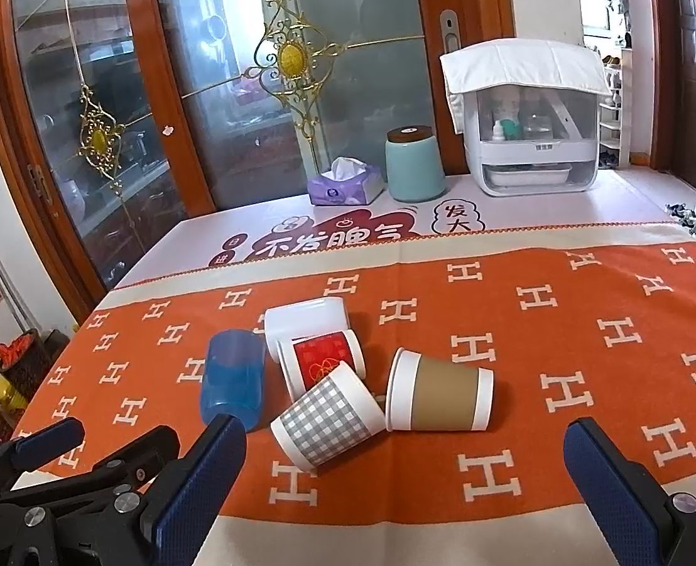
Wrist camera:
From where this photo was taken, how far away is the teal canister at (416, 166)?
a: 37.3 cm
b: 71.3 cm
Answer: b: 71.3 cm
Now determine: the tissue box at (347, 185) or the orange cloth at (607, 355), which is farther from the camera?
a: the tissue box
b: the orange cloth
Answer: a: the tissue box
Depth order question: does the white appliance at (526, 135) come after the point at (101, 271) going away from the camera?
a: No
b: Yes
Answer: a: No
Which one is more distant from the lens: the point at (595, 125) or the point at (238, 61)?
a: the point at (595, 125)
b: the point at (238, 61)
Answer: b: the point at (238, 61)
